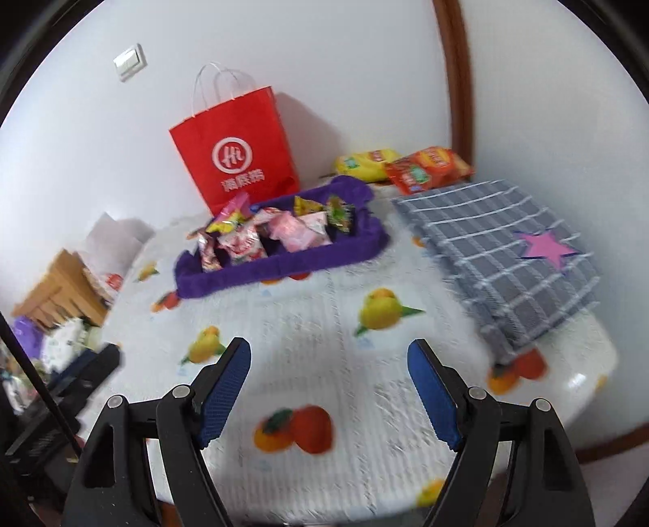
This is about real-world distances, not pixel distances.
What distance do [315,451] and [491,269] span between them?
0.285 metres

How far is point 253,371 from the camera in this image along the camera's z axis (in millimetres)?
271

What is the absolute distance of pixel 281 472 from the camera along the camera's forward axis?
0.181 meters

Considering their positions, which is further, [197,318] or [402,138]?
[402,138]

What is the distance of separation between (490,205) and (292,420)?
1.498 feet

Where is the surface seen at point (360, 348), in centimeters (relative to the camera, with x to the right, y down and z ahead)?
(3.4, 8.0, 26.7)

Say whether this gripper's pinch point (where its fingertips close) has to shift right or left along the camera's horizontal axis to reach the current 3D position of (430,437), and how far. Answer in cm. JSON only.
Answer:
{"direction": "right", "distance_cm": 9.2}

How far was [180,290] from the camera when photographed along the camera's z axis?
389mm

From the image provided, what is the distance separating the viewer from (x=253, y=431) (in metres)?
0.217

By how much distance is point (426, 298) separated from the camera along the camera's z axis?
298mm

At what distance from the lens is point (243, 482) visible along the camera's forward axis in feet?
0.573

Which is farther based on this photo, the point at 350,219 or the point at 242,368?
the point at 350,219

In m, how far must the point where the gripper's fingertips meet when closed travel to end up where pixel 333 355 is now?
0.147

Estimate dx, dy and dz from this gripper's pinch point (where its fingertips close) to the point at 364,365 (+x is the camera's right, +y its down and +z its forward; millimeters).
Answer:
(36, 58, 122)

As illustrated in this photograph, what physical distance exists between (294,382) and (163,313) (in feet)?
0.969

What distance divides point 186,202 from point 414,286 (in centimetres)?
66.1

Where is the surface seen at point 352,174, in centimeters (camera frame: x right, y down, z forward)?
(5.2, -23.1, 53.1)

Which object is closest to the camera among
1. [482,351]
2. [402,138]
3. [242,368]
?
[242,368]

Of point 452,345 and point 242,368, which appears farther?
point 452,345

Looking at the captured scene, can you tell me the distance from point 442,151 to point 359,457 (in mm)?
589

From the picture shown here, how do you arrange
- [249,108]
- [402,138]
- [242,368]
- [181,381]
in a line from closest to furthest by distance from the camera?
1. [242,368]
2. [181,381]
3. [249,108]
4. [402,138]

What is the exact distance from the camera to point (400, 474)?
0.163 metres

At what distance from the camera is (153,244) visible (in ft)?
1.991

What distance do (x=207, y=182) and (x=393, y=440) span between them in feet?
1.916

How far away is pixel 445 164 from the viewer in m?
0.464

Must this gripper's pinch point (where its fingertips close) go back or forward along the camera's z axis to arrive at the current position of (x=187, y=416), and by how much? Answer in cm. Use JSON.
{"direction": "back", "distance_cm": 6.9}

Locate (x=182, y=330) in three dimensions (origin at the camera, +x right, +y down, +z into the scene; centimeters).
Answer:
(-23.3, 8.7, 34.1)
